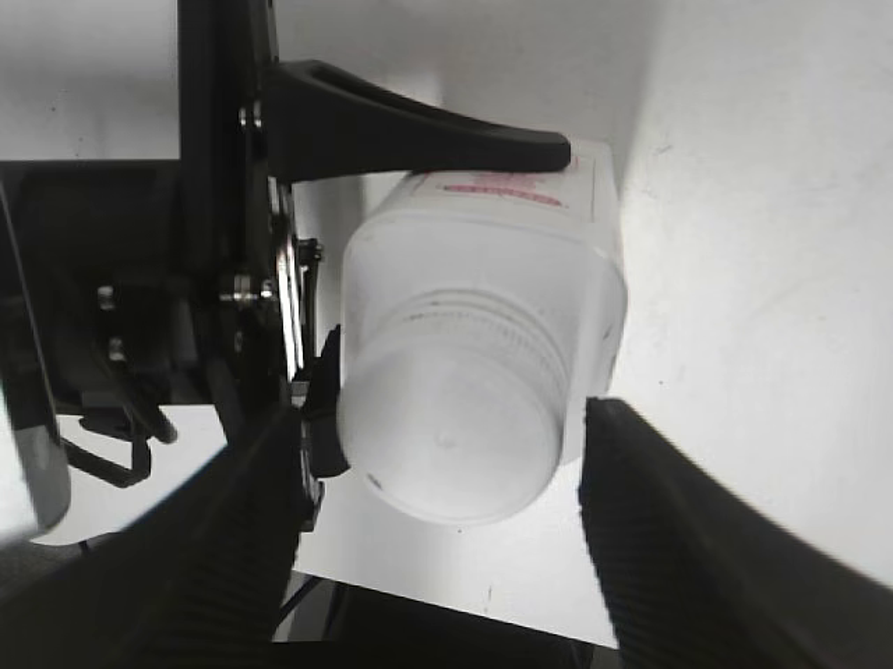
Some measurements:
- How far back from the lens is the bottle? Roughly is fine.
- 13cm
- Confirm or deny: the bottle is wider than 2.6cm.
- yes
